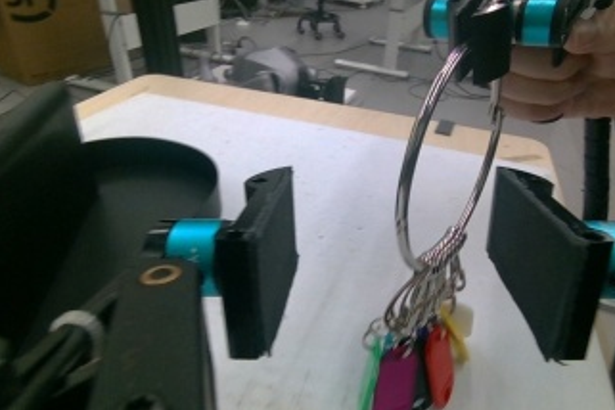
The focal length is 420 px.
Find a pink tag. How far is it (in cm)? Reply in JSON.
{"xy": [393, 393], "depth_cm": 19.4}
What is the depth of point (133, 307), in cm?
5.8
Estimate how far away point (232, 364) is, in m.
0.223
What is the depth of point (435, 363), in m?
0.214
